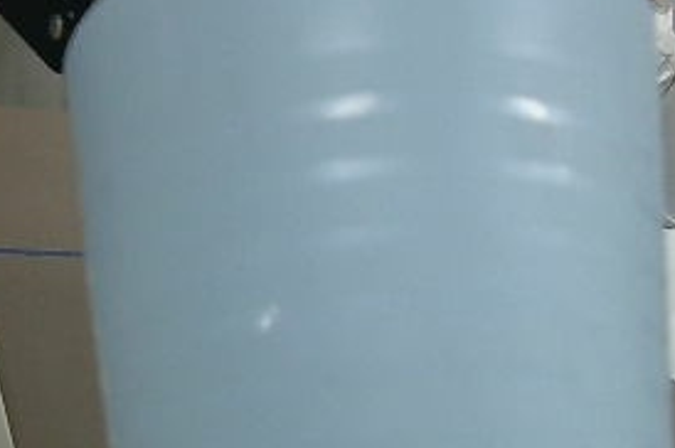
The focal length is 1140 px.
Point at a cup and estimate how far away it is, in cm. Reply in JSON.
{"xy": [380, 340], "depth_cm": 11.9}
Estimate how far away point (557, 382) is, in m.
0.123
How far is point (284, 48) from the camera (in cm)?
12.5
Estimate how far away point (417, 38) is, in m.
0.124
